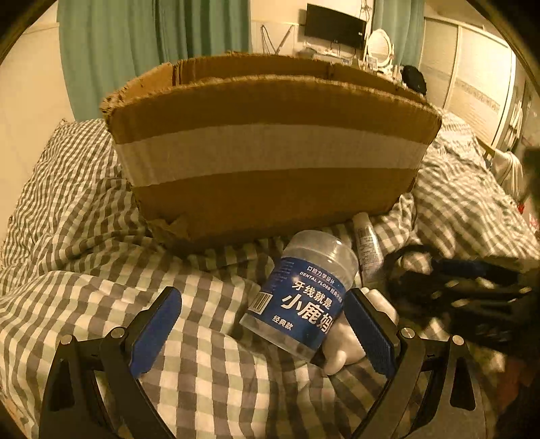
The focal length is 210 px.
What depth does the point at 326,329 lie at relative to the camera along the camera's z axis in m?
0.123

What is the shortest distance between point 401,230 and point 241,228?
184mm

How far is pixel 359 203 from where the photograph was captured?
18.3 centimetres

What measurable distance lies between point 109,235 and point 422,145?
1.029 feet

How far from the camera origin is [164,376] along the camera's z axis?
0.079 meters

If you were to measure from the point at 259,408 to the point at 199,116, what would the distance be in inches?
6.25

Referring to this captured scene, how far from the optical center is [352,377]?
4.26 inches

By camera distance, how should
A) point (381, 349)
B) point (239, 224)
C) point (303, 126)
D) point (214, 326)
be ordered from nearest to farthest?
point (381, 349) → point (303, 126) → point (214, 326) → point (239, 224)

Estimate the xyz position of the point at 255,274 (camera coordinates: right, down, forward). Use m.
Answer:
(-0.006, 0.038, 0.180)

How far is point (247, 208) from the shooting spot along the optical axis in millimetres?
144

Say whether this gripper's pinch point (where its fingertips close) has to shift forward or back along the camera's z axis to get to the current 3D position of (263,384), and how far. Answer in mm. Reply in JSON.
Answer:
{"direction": "back", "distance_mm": 28}

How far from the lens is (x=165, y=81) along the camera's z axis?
18.7 cm

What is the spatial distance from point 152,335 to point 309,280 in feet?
0.319

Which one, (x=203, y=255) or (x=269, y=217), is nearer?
(x=269, y=217)

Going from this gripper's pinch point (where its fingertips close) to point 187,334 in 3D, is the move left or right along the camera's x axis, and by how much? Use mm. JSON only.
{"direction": "left", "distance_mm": 45}

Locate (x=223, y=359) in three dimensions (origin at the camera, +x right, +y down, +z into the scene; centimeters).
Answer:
(-2.3, 7.7, 10.6)

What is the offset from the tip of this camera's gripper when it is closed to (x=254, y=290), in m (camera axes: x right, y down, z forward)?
(-0.006, 0.015, 0.039)

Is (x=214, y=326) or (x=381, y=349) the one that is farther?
(x=214, y=326)

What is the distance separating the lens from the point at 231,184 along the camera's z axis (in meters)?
0.123

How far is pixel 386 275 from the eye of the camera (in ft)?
0.478

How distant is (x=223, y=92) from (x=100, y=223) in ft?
0.660

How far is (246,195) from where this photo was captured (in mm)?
135

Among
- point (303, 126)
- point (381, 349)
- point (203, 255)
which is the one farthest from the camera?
point (203, 255)

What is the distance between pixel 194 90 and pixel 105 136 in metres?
0.463

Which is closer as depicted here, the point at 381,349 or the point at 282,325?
the point at 381,349

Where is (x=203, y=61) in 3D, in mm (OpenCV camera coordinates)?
(-83, -240, 213)

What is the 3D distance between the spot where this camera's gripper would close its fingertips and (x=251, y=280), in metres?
0.049
